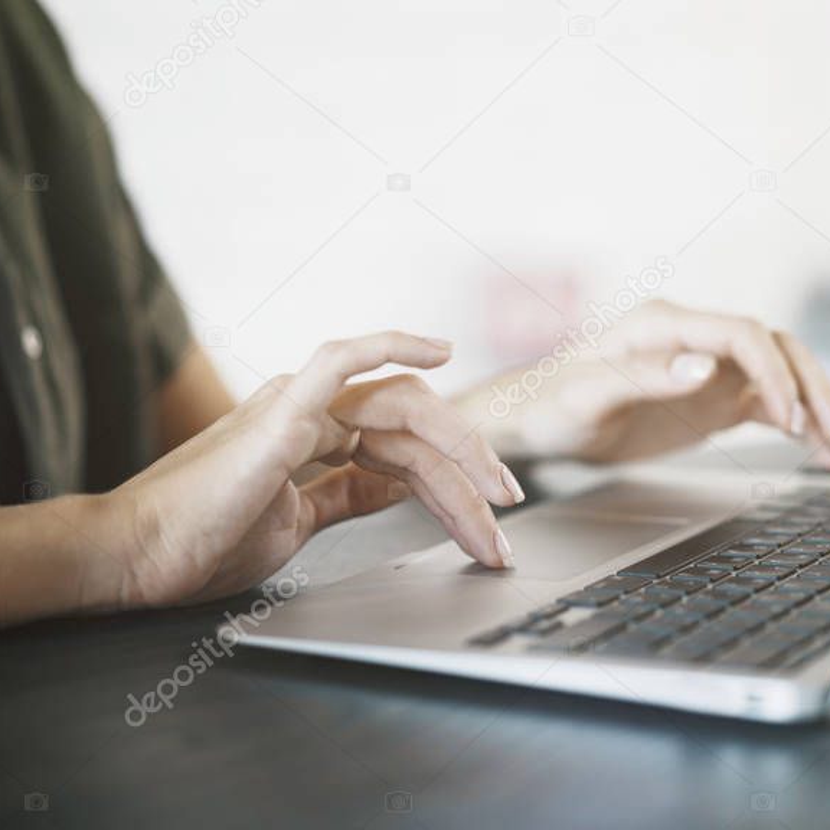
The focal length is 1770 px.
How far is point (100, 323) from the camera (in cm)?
128.3
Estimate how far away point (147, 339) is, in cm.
128.5
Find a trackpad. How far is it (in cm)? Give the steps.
Location: (554, 545)
Endpoints: (405, 569), (680, 525)
Size in the image = sqrt((680 - 405)^2 + (569 - 525)^2) = 278 px
True size ≈ 12.7 cm
Depth = focal length * true size / size in the image = 1770 * 12.7 / 278 = 80.9 cm
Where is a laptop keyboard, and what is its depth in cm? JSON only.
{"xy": [735, 585], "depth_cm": 68.2}
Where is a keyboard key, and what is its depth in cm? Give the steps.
Location: (688, 549)
Endpoints: (623, 575), (751, 523)
Size in the image = sqrt((751 - 623)^2 + (575 - 523)^2) = 138 px
True size ≈ 6.0 cm
Depth = focal length * true size / size in the image = 1770 * 6.0 / 138 = 77.0 cm
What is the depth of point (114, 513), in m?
0.783
